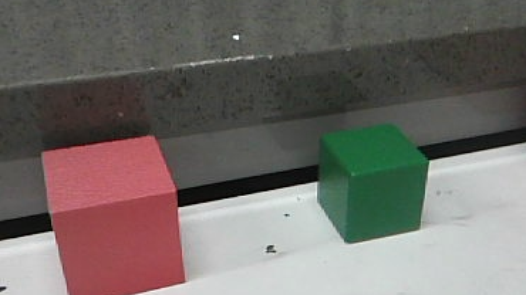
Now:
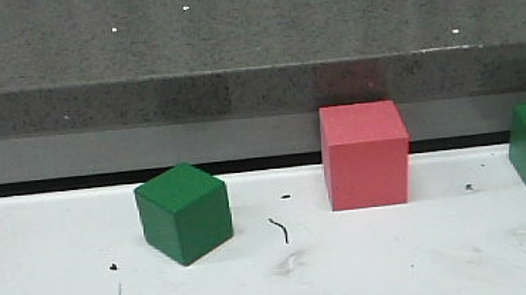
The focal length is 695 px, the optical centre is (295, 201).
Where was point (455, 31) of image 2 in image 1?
[235, 38]
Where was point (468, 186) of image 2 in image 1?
[269, 248]
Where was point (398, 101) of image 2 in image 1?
[163, 135]
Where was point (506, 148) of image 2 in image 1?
[315, 188]
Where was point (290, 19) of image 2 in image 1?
[0, 22]
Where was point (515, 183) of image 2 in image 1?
[330, 238]
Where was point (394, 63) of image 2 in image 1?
[151, 81]
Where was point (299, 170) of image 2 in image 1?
[25, 243]
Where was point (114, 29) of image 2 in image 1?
out of view
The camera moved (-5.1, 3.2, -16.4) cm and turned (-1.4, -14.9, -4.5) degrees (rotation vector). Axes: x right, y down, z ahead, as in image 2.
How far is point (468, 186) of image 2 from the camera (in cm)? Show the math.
Same point in image 1: (269, 248)
Lens distortion: small
Without the rotation = (269, 248) rotated by (1.4, 14.9, 4.5) degrees = (449, 237)
Shift in y = 237 - 186 = 51 px
Pixels from centre = 237 - 201 = 36 px
Depth = (focal length × move down - pixels from centre × move ahead) / shift = (695 × 3.2 - 36 × (-16.4)) / 51 = (2224 - (-590.4)) / 51 = 2814.4 / 51 = 55.2 cm
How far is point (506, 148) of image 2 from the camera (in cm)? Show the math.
Same point in image 1: (315, 188)
Lens distortion: small
Without the rotation = (315, 188) rotated by (1.4, 14.9, 4.5) degrees = (503, 179)
Shift in y = 179 - 148 = 31 px
Pixels from centre = 179 - 201 = -22 px
Depth = (focal length × move down - pixels from centre × move ahead) / shift = (695 × 3.2 - (-22) × (-16.4)) / 31 = (2224 - 360.8) / 31 = 1863.2 / 31 = 60.1 cm
